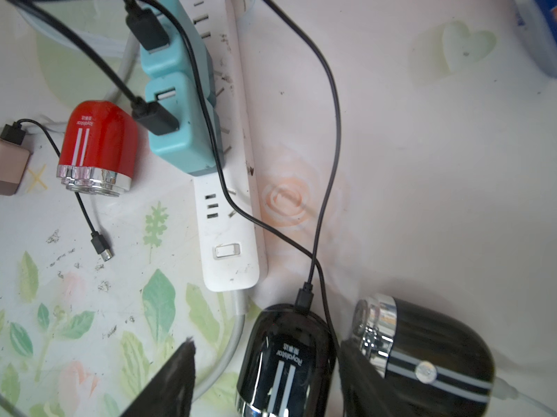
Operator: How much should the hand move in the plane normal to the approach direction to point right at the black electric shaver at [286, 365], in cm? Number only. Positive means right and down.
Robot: 1.1, 4.7
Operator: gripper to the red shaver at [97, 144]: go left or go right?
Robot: left
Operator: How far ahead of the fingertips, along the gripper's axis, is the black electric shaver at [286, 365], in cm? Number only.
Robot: 2.5
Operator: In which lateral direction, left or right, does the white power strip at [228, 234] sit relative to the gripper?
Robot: left
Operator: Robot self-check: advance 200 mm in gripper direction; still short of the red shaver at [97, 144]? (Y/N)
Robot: N.
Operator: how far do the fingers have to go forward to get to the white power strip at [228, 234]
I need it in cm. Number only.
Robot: 7.5
